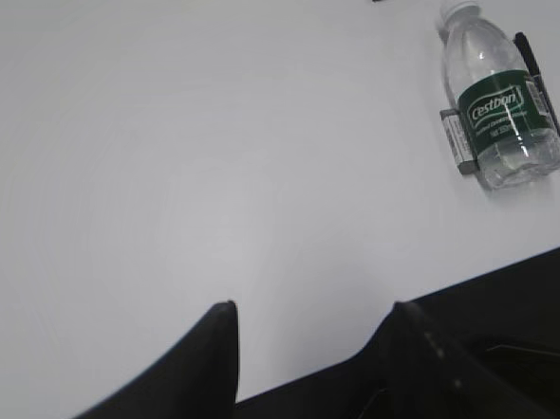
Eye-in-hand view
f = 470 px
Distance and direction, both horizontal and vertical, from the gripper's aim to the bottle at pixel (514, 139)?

right by 15.3 cm and up by 0.1 cm

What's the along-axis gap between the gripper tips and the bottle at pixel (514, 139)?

approximately 24.6 cm

